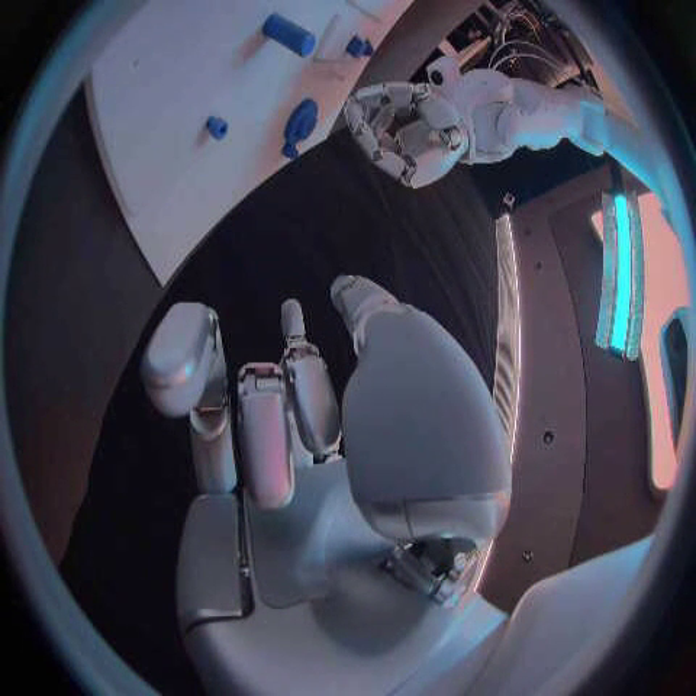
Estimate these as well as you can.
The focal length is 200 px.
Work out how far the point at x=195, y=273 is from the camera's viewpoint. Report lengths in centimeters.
~20.7 cm.
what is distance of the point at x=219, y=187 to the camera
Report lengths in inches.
~6.7 in.
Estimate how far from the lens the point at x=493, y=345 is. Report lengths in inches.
~65.7 in.
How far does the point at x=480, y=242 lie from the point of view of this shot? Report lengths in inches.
~64.5 in.
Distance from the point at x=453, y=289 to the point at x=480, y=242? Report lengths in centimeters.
~100.3 cm.
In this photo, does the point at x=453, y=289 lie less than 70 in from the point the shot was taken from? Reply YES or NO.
YES.
